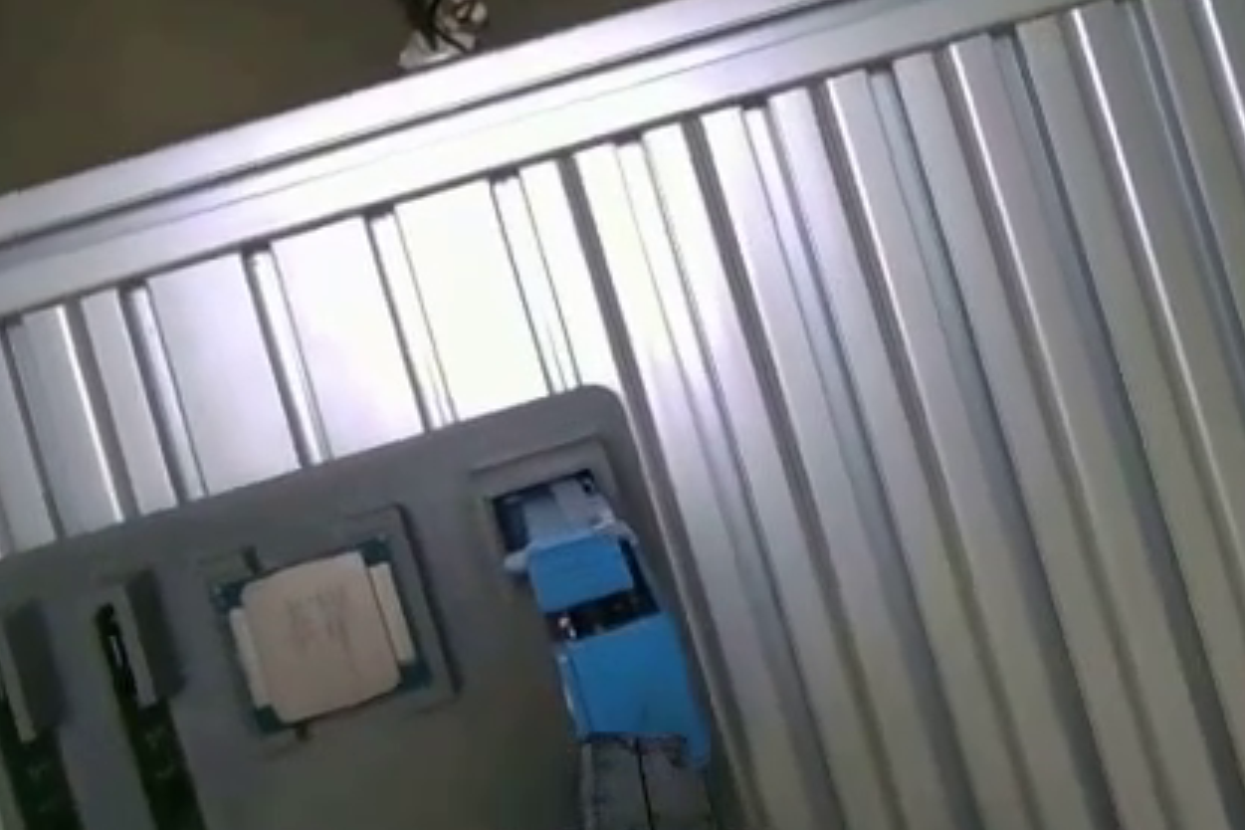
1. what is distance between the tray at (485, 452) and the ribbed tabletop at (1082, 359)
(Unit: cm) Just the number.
18.2
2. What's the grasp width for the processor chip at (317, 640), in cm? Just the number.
4.9
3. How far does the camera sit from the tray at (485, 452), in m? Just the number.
0.348
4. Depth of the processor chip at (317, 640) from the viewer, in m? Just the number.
0.331
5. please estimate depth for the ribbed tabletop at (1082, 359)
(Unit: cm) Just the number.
35.4
